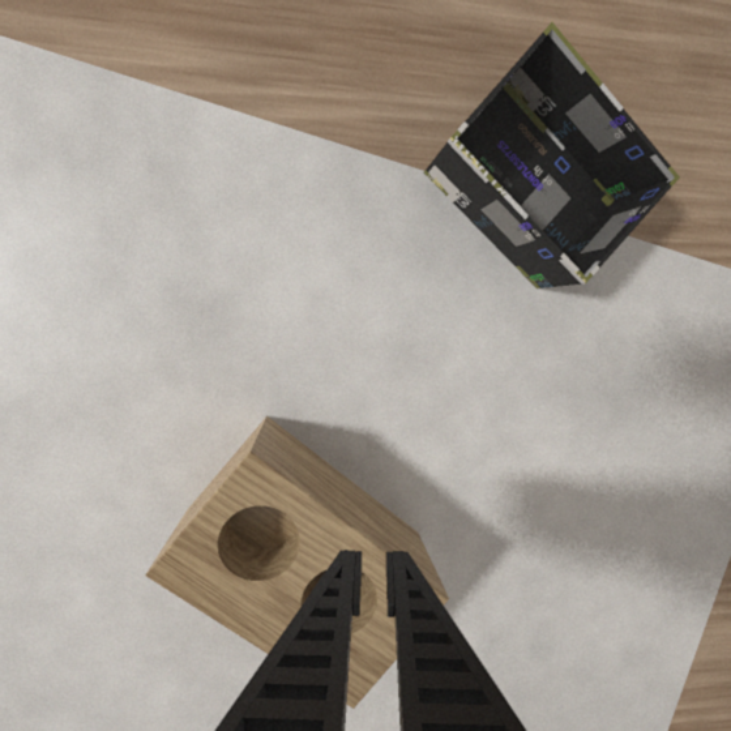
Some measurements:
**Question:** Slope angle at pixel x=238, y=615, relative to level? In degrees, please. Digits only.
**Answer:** 0

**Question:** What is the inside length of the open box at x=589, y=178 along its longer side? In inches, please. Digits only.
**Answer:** 3

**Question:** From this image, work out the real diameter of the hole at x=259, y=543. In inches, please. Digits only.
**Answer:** 1

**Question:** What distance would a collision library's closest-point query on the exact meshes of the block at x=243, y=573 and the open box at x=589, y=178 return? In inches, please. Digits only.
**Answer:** 5

